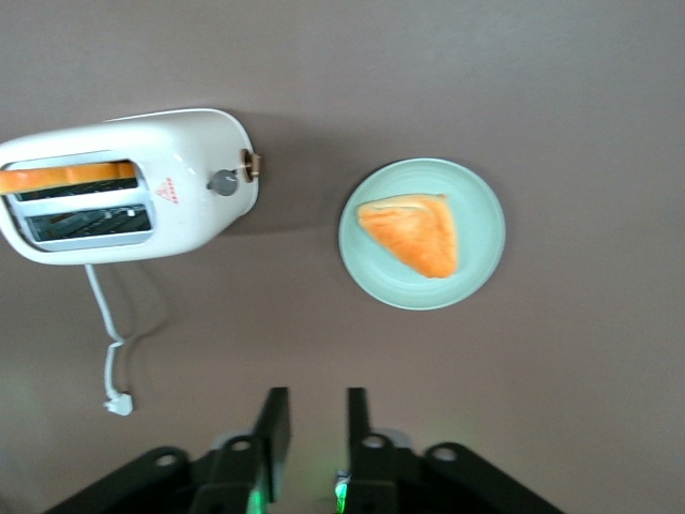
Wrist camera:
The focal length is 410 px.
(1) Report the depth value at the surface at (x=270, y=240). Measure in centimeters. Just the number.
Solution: 55.6
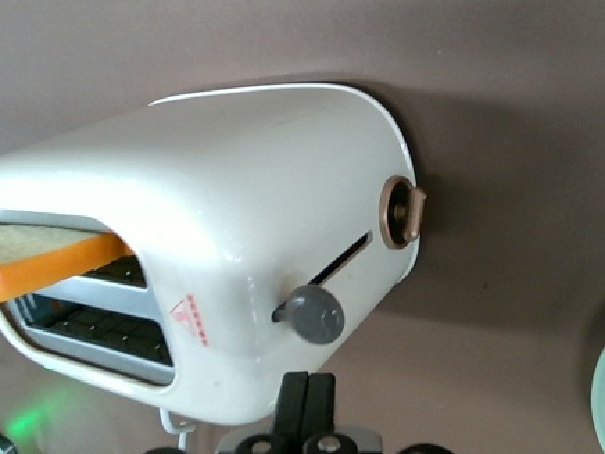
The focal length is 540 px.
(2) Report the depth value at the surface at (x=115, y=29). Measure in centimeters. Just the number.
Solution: 41.1
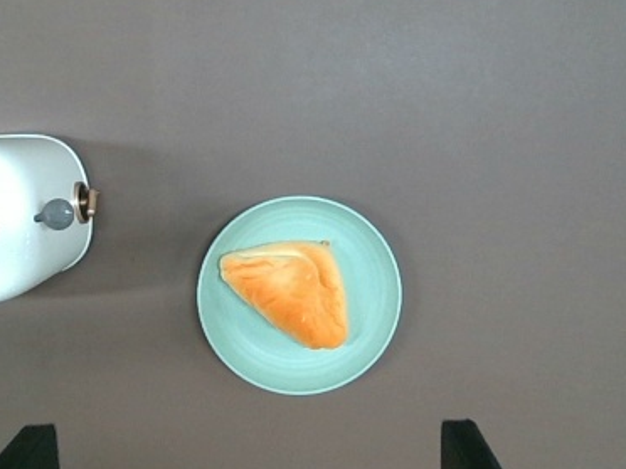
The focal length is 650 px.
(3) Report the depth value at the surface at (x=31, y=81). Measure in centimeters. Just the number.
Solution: 61.5
